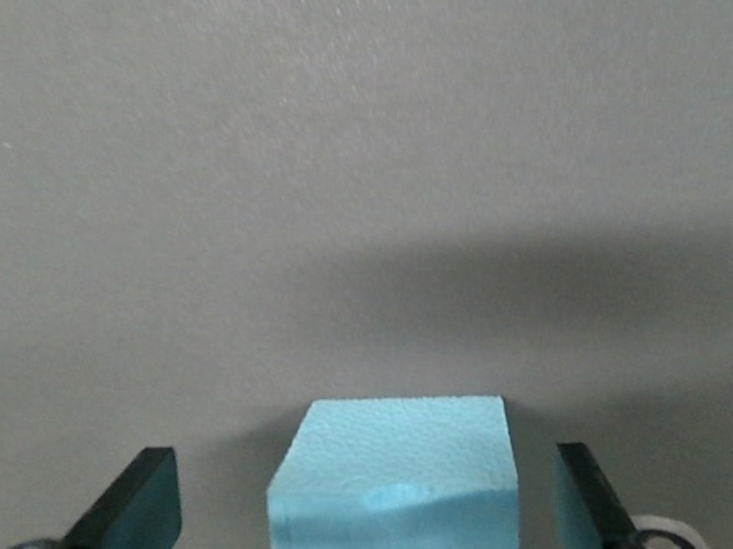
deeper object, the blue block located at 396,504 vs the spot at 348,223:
The spot at 348,223
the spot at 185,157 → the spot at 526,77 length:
0.10 m
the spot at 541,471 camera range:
0.20 m
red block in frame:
Nope
